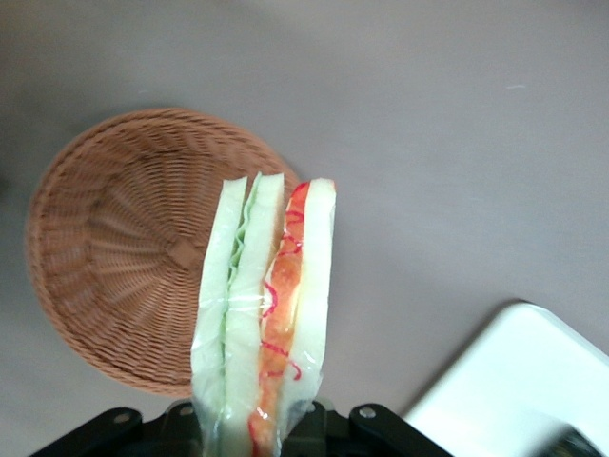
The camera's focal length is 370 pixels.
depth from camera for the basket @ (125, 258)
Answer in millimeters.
roughly 390 mm
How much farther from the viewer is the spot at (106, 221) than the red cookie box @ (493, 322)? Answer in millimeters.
not visible
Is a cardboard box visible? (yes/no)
no
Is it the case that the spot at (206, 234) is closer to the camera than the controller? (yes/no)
not found
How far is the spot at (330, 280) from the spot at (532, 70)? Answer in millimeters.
roughly 301 mm
